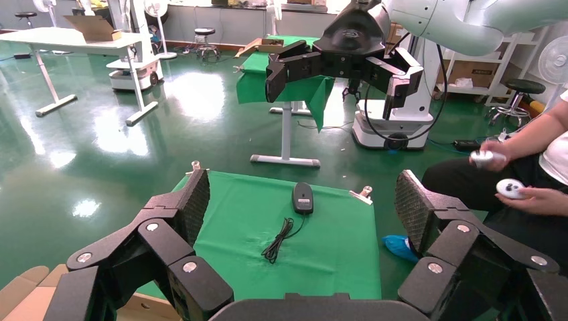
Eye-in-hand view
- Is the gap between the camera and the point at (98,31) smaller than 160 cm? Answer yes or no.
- No
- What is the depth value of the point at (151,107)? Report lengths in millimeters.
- Around 2394 mm
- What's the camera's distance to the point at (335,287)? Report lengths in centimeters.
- Around 67.2 cm
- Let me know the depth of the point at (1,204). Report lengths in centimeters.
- Around 141.0 cm
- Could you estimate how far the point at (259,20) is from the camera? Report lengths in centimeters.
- Around 392.2 cm
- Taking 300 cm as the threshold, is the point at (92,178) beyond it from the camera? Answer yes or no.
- No
